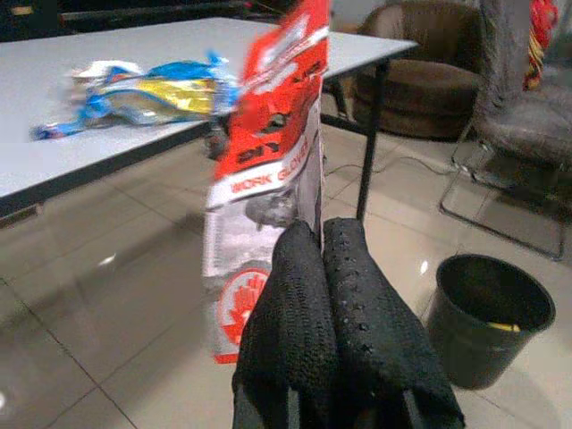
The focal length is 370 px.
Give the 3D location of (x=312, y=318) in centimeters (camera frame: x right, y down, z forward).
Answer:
(0.3, 1.7, 5.9)

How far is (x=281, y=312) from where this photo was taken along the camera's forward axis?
0.06 m

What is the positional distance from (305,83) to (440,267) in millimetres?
885

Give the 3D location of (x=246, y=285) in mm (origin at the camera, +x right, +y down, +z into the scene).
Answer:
(-15, 23, 119)

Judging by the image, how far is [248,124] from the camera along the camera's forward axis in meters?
0.15

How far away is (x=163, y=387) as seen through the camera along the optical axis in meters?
0.91

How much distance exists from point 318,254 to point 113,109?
411 millimetres

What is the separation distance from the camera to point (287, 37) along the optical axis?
0.493 ft

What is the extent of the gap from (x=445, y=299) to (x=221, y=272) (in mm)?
842

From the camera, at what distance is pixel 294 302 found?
0.06m

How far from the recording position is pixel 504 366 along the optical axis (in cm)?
87.3

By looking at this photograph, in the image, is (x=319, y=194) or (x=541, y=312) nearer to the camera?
(x=319, y=194)

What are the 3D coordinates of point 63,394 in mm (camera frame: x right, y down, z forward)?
(-563, 444, 880)

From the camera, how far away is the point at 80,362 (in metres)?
0.95

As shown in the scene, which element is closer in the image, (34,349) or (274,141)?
(274,141)

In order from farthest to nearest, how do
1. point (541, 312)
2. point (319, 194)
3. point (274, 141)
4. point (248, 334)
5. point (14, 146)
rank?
1. point (541, 312)
2. point (14, 146)
3. point (274, 141)
4. point (319, 194)
5. point (248, 334)

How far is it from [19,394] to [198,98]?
36.20 inches

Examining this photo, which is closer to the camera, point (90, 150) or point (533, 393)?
point (90, 150)

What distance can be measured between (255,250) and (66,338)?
44.24 inches

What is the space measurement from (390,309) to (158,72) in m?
0.54

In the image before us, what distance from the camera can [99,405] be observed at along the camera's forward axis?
2.862 feet

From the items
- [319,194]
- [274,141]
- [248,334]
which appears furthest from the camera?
[274,141]

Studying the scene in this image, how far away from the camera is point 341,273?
71mm
